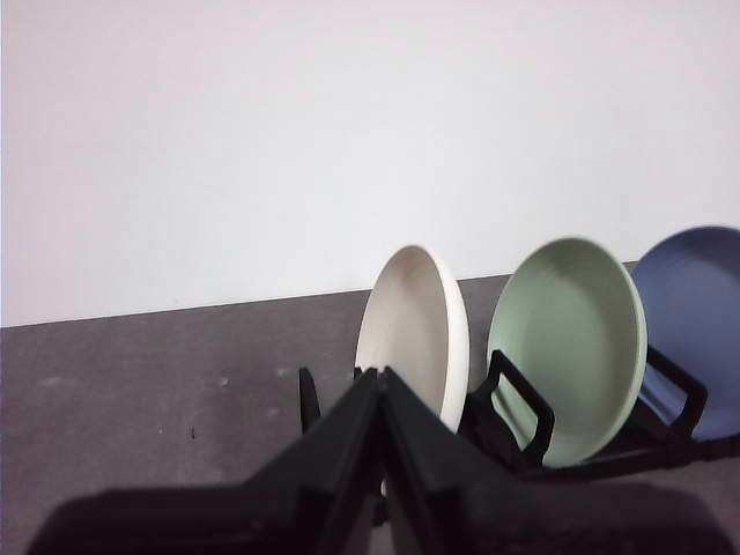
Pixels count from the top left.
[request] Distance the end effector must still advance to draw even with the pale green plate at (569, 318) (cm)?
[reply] About 33.6 cm.
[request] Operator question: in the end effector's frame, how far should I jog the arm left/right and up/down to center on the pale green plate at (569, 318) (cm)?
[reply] 17.5 cm right / 13.3 cm down.
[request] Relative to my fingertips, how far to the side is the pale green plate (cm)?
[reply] 17.5 cm right.
